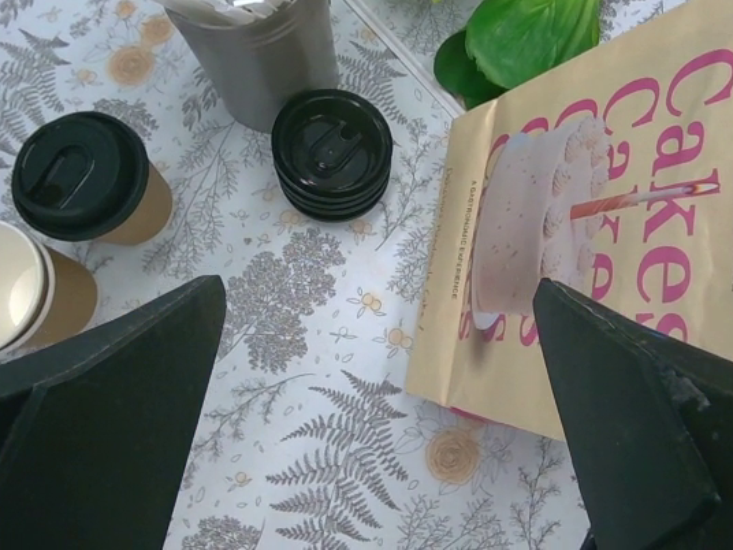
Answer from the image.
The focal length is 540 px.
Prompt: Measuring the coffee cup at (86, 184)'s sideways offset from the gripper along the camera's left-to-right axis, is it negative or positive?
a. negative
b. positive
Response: a

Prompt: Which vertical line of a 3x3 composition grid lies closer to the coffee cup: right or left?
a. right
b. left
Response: b

